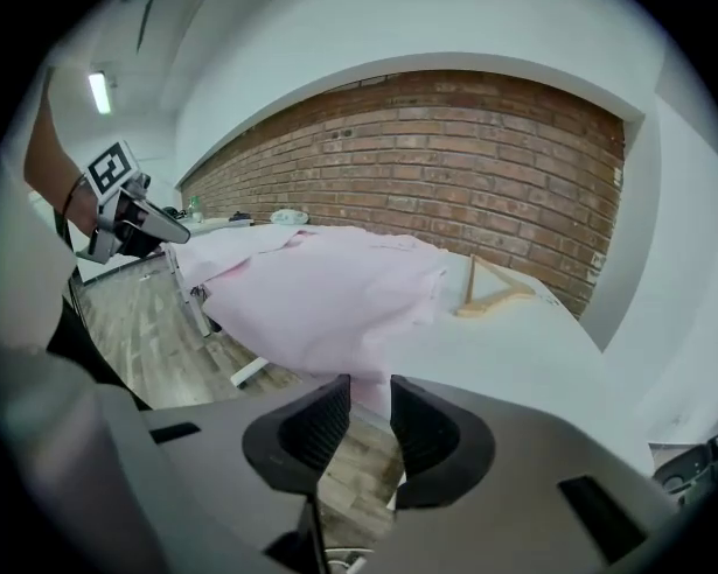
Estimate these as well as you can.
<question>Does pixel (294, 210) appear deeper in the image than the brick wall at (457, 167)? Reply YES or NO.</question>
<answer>YES</answer>
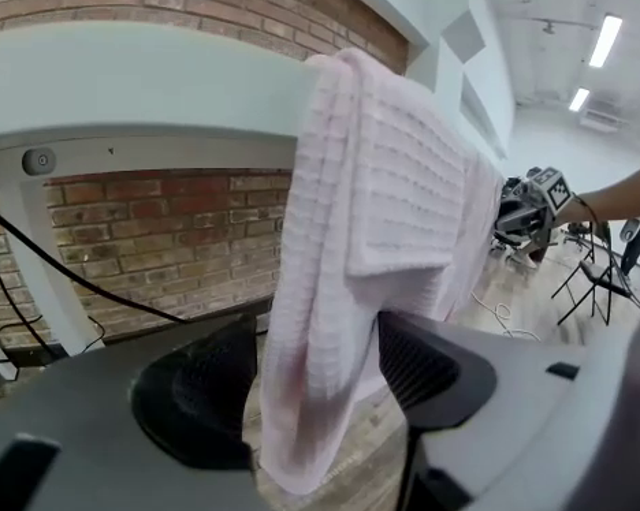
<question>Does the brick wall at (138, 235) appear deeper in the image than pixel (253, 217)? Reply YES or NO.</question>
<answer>NO</answer>
